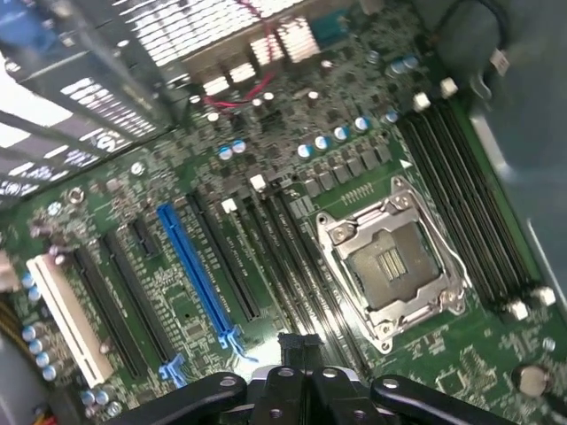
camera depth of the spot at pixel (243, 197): 20.9 centimeters
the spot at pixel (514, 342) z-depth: 23.8 centimeters
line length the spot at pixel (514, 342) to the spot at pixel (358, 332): 11.0 centimeters
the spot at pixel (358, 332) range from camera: 23.1 centimeters
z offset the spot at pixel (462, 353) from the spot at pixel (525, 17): 7.1 centimeters
